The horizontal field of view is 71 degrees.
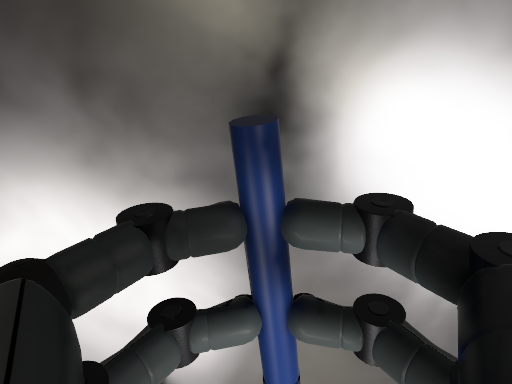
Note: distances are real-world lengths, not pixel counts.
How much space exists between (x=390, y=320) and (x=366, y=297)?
12 mm

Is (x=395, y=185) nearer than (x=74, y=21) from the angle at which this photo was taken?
No

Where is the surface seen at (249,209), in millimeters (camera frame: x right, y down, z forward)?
(-2, 5, 104)

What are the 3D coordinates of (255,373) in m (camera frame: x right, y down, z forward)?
(0.000, 0.113, 0.223)

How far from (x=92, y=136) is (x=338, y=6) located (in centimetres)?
12.1

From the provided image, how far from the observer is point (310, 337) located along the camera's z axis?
4.56 inches

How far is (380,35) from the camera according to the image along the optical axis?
144mm

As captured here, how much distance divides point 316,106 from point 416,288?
114mm

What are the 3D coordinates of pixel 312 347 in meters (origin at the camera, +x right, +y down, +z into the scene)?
(0.034, 0.092, 0.212)

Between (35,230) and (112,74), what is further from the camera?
(35,230)

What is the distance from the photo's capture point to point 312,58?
0.149 meters

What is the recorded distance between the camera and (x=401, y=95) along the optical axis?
0.153 m

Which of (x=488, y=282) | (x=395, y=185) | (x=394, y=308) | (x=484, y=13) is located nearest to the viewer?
(x=488, y=282)

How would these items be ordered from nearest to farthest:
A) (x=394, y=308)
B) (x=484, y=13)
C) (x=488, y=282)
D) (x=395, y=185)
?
(x=488, y=282) < (x=394, y=308) < (x=484, y=13) < (x=395, y=185)

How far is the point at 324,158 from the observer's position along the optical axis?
166 mm

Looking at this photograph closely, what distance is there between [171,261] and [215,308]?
0.026m

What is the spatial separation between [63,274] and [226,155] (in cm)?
9.9

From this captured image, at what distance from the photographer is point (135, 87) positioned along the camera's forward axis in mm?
156

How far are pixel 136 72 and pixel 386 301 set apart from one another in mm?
133

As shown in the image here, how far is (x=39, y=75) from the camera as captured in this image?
15.6 cm

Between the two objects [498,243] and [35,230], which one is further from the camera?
[35,230]

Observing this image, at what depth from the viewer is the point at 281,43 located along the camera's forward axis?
5.78 inches

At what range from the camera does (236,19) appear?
0.472ft
